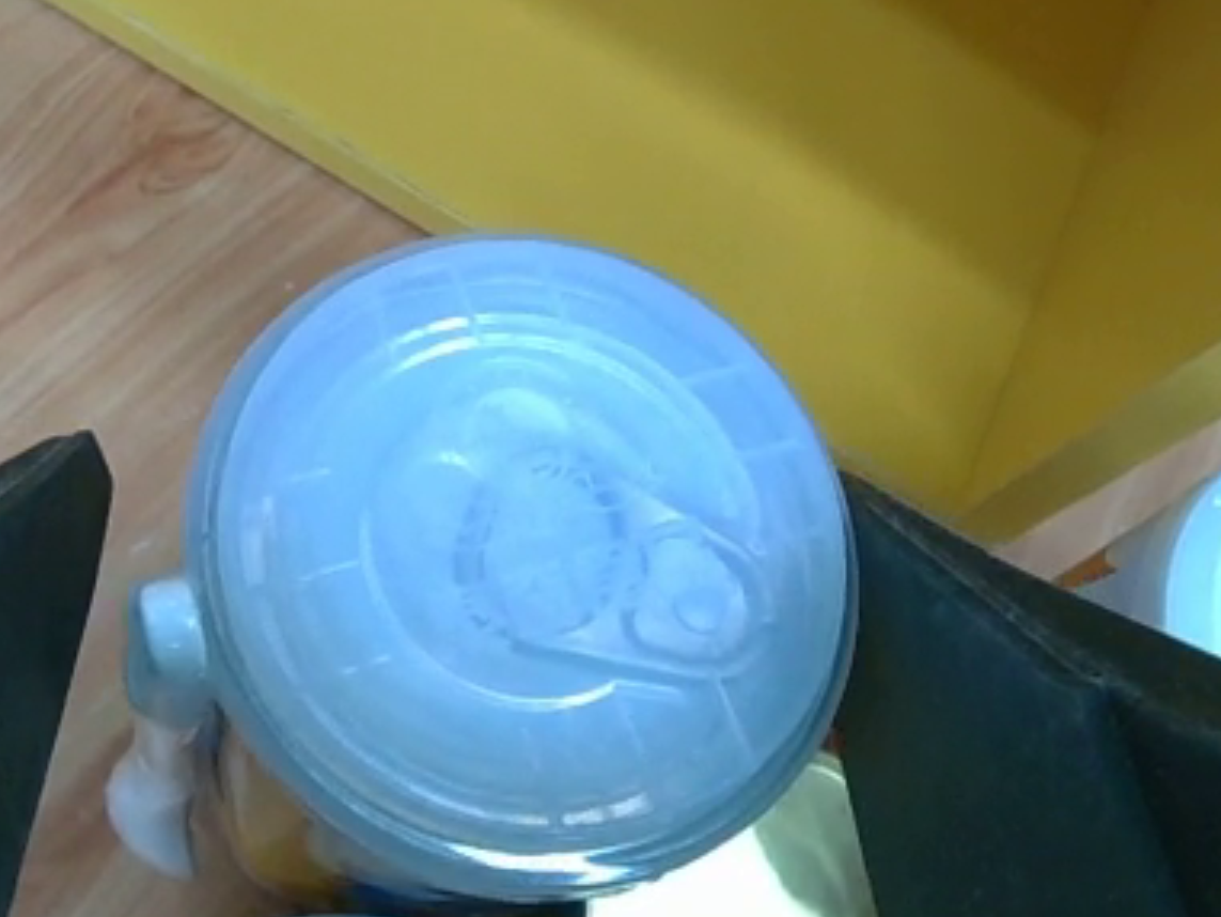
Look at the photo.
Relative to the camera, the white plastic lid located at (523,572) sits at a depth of 5 inches.
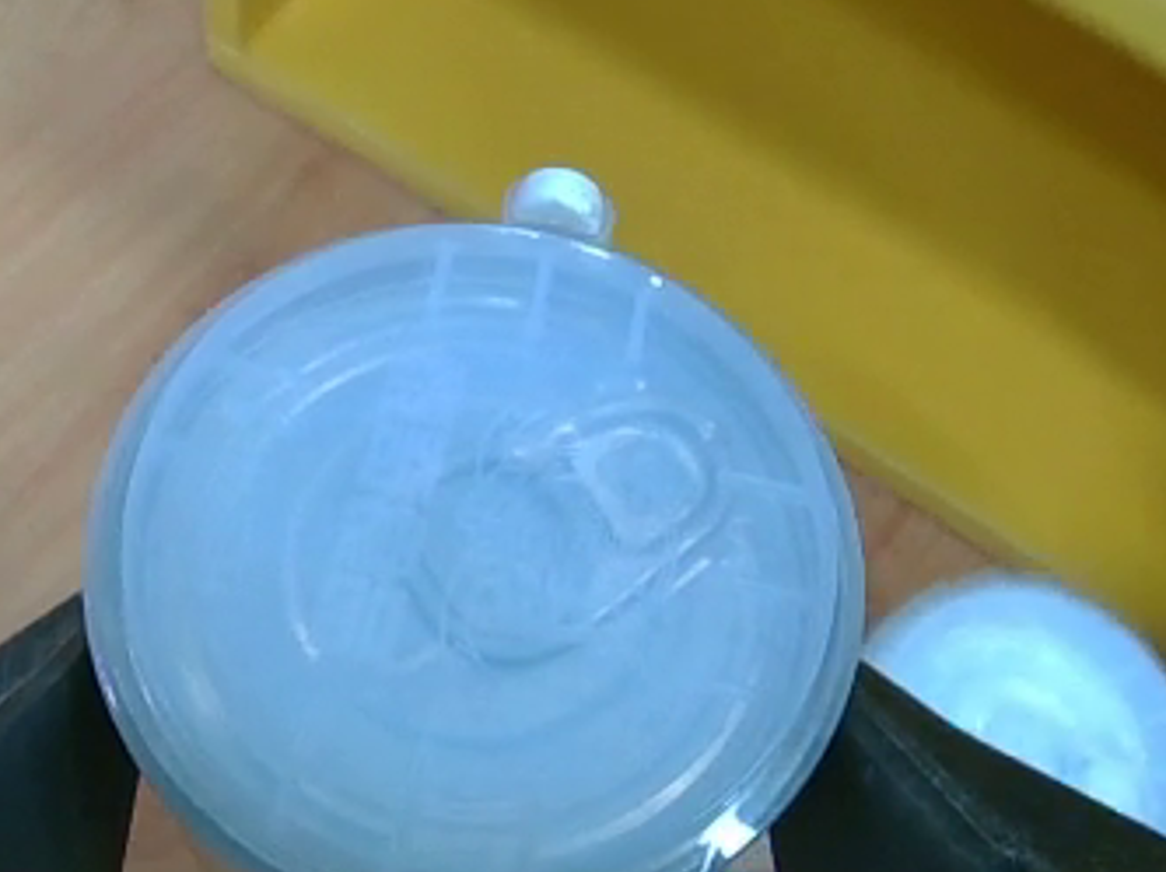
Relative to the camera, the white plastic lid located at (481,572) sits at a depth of 4 inches.
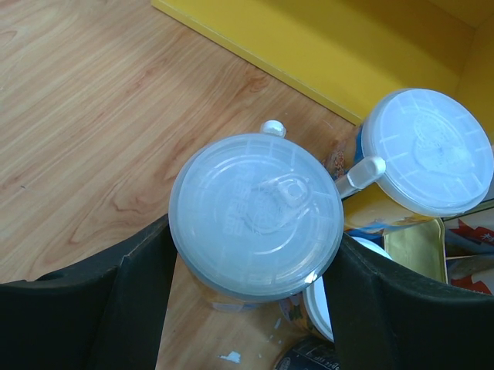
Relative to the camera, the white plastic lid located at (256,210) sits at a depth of 4 inches.
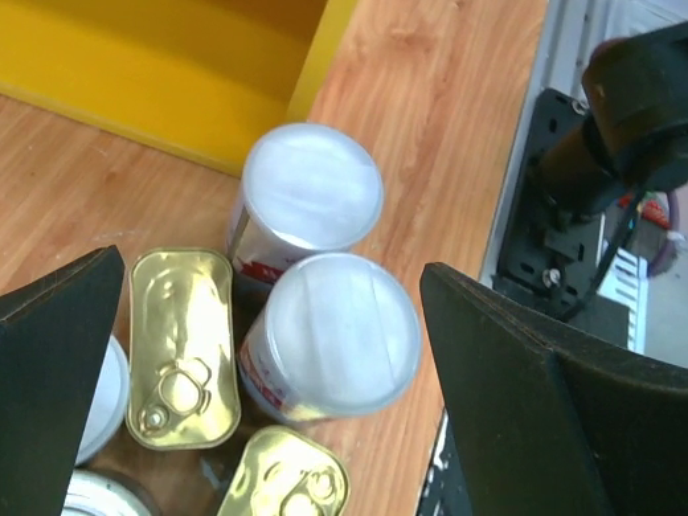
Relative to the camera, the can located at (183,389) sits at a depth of 10 inches.
